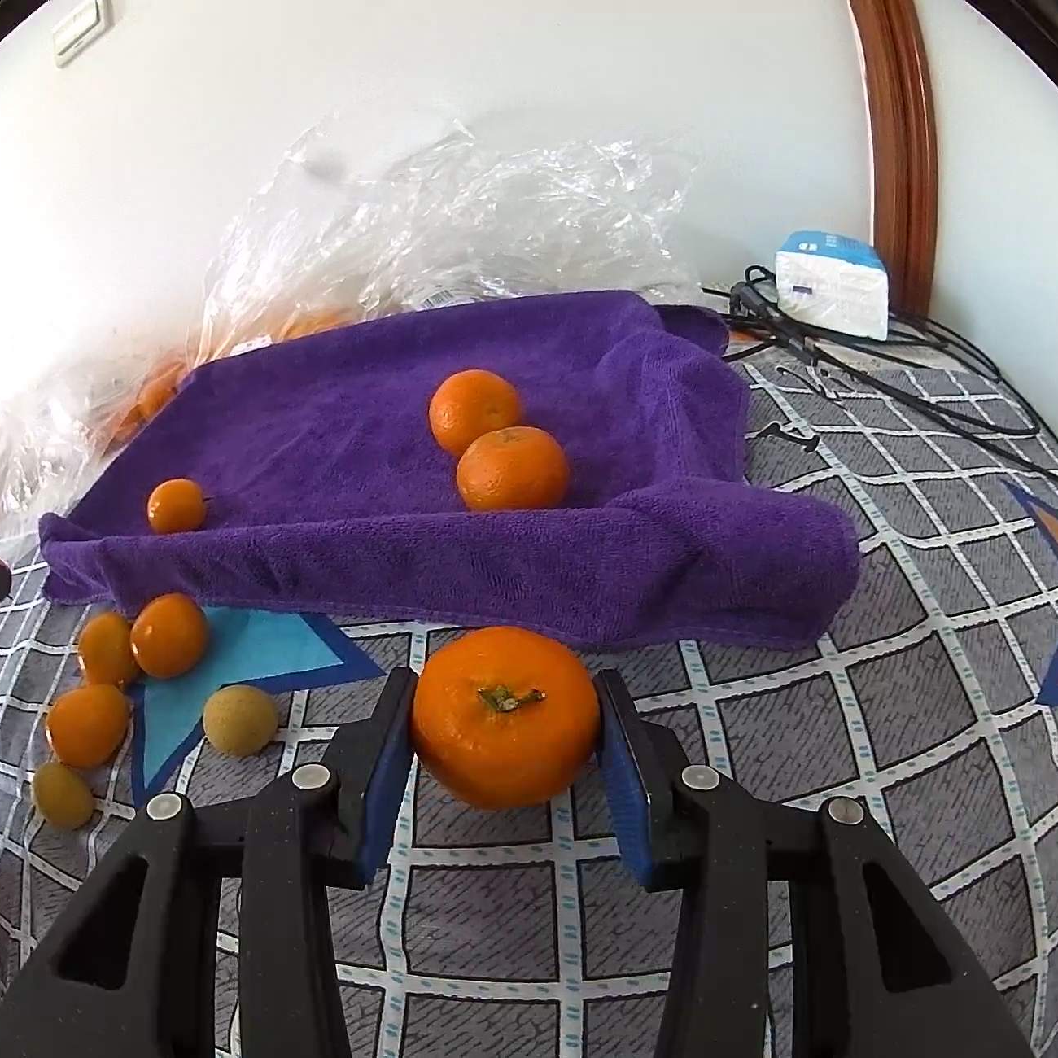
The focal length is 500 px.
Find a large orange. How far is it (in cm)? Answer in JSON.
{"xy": [504, 717], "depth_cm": 9.2}
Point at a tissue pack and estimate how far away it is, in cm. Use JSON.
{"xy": [834, 281], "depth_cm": 26.2}
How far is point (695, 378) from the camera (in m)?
0.18
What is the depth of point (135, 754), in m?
0.14
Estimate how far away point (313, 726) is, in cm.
14.7
